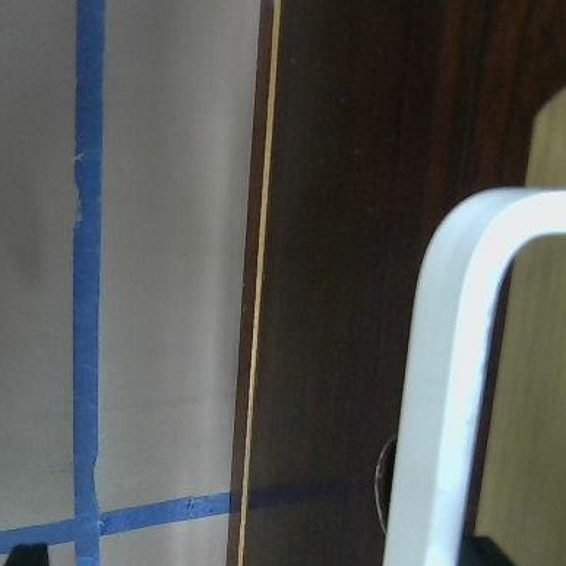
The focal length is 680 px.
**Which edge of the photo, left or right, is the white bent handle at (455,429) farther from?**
Left

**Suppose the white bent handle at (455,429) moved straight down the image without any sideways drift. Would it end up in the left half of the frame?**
No

